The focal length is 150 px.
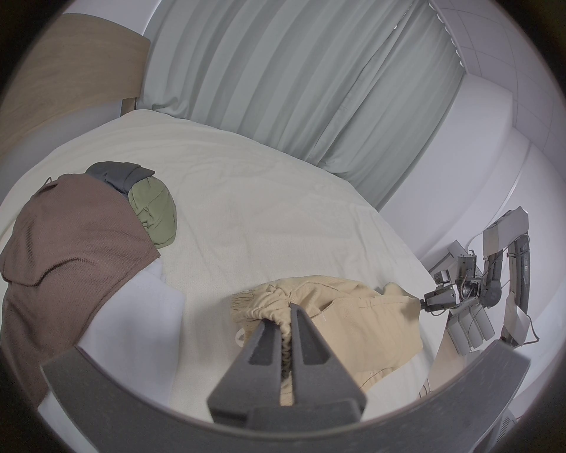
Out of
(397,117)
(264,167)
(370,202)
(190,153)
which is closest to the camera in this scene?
(190,153)

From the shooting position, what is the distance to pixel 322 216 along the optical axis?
21.58 inches

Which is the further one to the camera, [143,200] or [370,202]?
[370,202]

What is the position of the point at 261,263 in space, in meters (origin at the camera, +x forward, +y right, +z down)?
(0.276, -0.040, 0.067)

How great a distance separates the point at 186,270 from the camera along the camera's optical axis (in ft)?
0.661

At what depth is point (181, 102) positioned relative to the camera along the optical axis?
70.3 cm

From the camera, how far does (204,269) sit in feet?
0.711

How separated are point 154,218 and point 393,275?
2.261ft

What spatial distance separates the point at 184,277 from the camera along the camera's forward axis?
0.192 metres

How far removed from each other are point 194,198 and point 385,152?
1.808 metres

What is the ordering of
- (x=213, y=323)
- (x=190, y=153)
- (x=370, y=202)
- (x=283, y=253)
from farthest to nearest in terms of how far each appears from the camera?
(x=370, y=202)
(x=190, y=153)
(x=283, y=253)
(x=213, y=323)

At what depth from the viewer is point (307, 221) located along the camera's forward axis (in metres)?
0.462

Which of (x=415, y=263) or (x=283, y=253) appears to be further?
(x=415, y=263)

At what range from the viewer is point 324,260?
0.363 meters

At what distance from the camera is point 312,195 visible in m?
0.658

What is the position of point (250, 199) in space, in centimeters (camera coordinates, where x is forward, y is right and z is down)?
(40.8, -8.7, -7.4)

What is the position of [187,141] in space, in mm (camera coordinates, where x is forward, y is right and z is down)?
(514, -391, -353)

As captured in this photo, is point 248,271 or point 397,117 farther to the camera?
point 397,117

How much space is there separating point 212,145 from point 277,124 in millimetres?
648

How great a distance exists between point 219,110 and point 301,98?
0.575 metres

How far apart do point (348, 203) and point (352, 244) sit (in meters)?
0.466

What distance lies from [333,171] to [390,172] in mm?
826

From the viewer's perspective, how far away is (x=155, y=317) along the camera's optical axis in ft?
0.401
